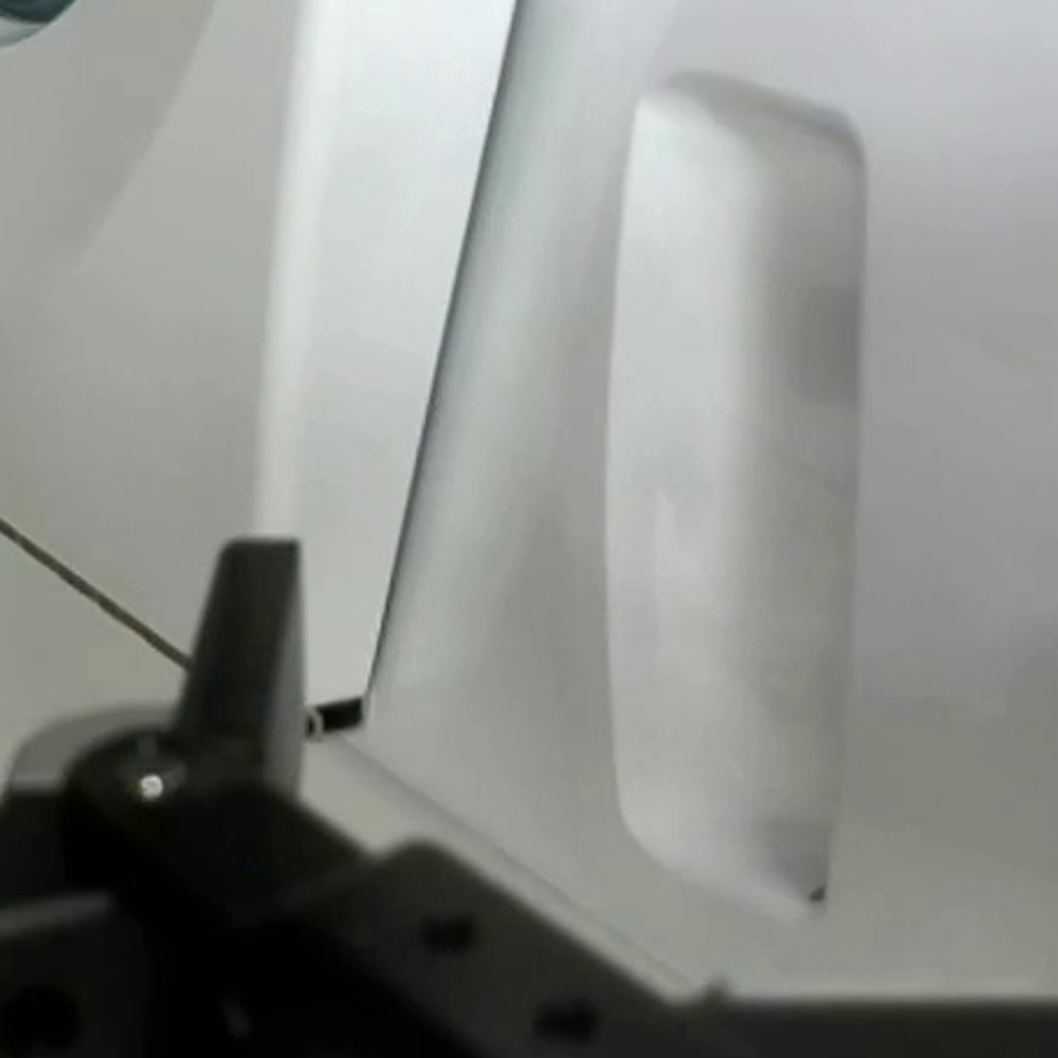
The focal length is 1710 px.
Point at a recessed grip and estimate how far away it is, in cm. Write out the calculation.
Position in the image: (735, 503)
Edge pixels: (715, 888), (748, 93)
Span in the image = sqrt((748 - 715)^2 + (888 - 93)^2) = 796 px
Actual span: about 11.1 cm
Depth = focal length * actual span / span in the image = 1710 * 11.1 / 796 = 23.8 cm
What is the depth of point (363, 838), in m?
0.320
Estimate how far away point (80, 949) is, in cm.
11.2
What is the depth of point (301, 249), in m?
0.245
